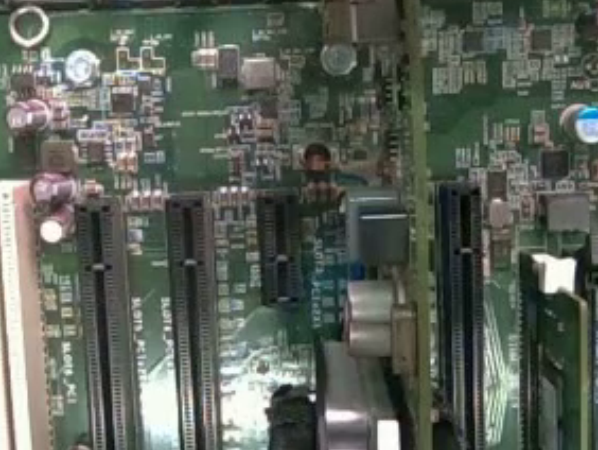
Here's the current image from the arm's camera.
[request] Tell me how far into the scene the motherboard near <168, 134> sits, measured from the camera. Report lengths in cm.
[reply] 19.1 cm
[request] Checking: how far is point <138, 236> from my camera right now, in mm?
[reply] 194 mm
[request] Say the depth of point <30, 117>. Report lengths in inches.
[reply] 7.4 in
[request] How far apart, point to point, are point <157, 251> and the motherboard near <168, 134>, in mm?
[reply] 27 mm
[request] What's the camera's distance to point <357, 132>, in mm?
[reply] 191 mm
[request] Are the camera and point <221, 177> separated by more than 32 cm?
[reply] no
